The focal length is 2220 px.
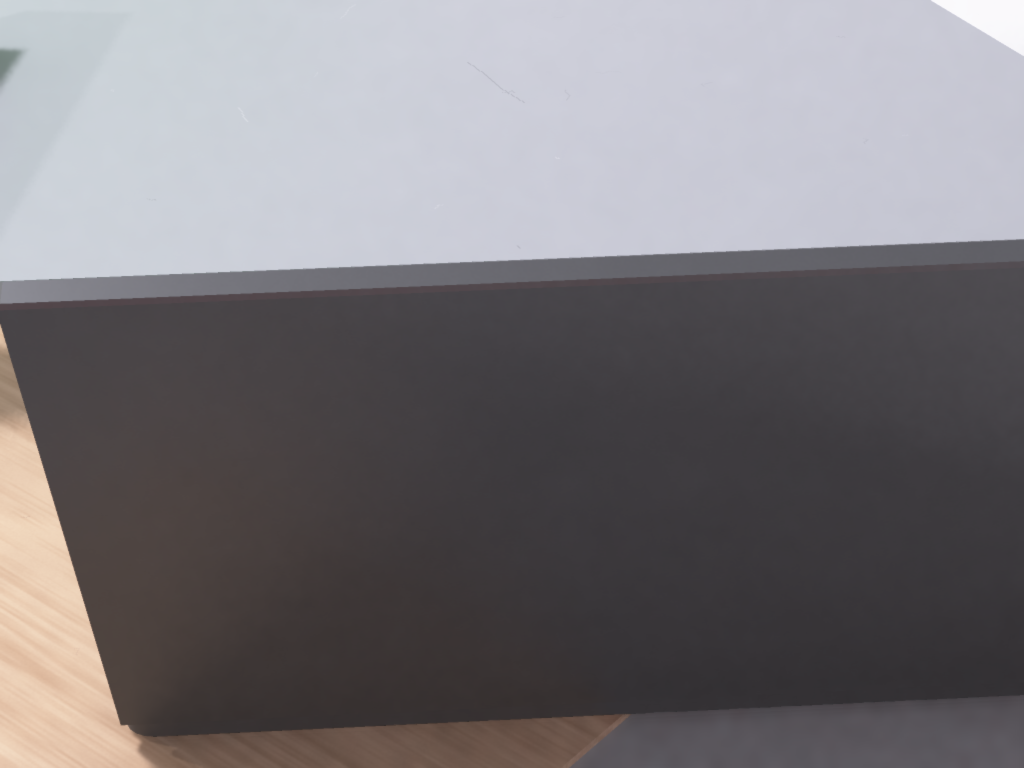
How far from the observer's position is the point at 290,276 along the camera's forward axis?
47.5 cm

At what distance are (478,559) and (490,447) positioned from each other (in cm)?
4.9

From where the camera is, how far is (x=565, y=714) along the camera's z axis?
629mm

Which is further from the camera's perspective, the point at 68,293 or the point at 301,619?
the point at 301,619

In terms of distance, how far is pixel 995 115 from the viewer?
37.52 inches

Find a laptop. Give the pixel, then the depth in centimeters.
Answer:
(538, 483), 53.5 centimeters

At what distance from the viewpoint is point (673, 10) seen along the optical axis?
1052 millimetres

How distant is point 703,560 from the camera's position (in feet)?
1.86

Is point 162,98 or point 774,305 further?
point 162,98

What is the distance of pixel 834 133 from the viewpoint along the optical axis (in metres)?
0.94

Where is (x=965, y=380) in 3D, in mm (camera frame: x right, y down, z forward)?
(104, -1, 510)

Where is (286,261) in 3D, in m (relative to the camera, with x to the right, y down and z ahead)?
(-0.087, -0.047, 0.859)

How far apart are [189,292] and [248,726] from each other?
0.630 ft

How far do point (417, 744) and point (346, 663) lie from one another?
0.129ft

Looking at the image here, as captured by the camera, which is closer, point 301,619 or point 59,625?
point 301,619

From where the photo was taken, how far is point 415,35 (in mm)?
1034

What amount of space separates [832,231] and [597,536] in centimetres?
34.6

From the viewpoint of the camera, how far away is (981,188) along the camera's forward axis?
2.946 feet
